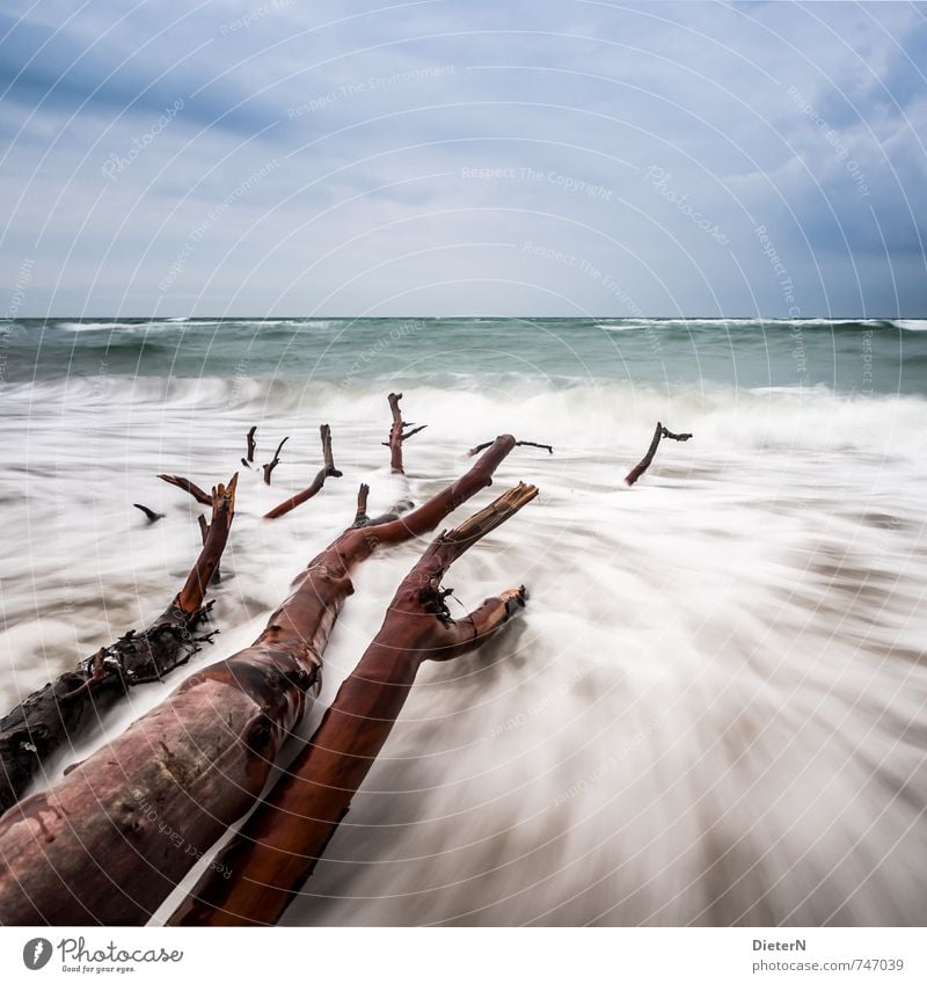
- Is the dark driftwood log near (x=350, y=738) small enough across to fit a 1 foot opening?
- yes
- Distance of the dark driftwood log near (x=350, y=738) from the lens? Round it. Don't use digits.
- six feet
